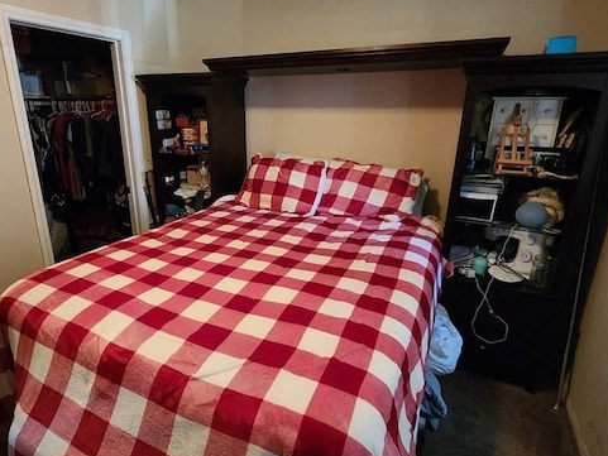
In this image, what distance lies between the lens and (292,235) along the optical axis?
1.91 meters

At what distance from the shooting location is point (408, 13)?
2.21m

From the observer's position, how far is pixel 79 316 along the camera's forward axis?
110 centimetres

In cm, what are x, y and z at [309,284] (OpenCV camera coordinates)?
(1, 21, 137)

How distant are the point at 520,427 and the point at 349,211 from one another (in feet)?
4.42

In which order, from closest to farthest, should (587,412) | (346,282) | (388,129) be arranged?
1. (346,282)
2. (587,412)
3. (388,129)

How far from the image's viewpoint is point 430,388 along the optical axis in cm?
155

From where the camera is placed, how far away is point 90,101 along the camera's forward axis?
3194 millimetres

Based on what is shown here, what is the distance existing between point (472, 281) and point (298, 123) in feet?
5.10

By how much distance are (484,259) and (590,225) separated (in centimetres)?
52

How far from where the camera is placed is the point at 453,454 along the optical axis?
5.43ft

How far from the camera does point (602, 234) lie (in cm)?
191

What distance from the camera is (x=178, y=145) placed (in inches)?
110

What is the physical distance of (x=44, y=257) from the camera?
210cm

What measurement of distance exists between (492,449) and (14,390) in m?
2.02

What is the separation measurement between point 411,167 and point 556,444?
161cm

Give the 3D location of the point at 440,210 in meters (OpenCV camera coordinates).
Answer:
(0.90, -0.12, 2.48)

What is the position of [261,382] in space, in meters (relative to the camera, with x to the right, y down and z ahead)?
(-0.11, 0.39, 0.90)

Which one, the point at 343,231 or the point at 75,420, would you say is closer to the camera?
the point at 75,420

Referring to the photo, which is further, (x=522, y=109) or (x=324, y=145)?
(x=324, y=145)

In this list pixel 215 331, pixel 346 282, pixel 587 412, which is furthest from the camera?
pixel 587 412

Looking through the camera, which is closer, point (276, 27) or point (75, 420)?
point (75, 420)

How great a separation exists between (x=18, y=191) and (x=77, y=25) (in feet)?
3.50
